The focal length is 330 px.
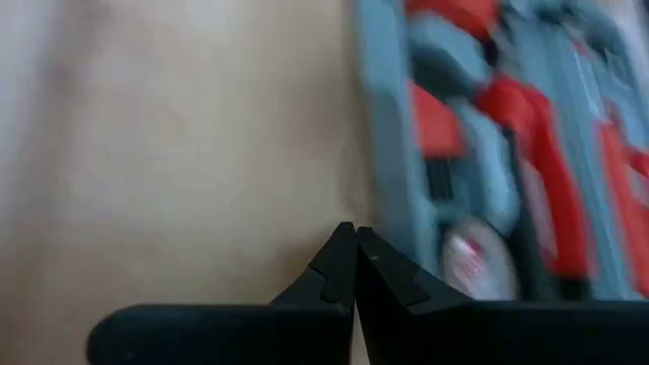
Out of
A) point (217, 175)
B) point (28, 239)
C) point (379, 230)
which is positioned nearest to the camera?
point (28, 239)

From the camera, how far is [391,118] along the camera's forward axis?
0.126m

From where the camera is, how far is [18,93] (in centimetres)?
7.7

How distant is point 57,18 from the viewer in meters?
0.084

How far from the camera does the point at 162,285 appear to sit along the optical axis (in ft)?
0.270

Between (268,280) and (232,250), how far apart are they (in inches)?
0.53

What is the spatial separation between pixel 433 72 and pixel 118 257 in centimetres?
13.0

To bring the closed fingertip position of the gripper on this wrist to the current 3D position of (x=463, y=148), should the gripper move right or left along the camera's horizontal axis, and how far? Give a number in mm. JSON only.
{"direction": "right", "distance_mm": 44}

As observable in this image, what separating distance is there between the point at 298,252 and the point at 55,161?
0.067 meters

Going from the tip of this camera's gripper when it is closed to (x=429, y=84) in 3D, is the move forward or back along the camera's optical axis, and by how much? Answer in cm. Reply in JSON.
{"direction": "forward", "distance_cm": 2.8}

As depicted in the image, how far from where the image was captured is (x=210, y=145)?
9.7cm

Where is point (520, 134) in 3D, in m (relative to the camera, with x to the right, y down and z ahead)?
(0.084, -0.022, 0.141)

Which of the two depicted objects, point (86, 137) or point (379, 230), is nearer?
point (86, 137)

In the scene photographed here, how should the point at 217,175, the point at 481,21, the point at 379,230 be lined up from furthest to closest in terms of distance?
the point at 481,21 > the point at 379,230 > the point at 217,175

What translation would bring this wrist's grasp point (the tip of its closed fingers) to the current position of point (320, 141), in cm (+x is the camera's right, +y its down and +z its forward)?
(-1.2, -3.5, 0.7)

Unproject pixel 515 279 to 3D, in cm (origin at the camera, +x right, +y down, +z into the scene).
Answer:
(7.1, 3.5, 12.2)

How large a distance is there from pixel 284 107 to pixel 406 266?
0.221 feet

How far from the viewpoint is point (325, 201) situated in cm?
11.2

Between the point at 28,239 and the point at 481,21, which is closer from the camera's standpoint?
the point at 28,239

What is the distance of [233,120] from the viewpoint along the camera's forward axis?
102mm

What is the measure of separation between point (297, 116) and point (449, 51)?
77 mm

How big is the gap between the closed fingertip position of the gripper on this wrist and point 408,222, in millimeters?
20

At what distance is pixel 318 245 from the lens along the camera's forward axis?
10.7cm

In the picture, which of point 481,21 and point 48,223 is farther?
point 481,21

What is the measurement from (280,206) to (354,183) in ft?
0.101

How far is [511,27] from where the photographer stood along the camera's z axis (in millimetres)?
165

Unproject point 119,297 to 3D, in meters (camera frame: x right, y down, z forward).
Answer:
(-0.049, 0.027, 0.077)
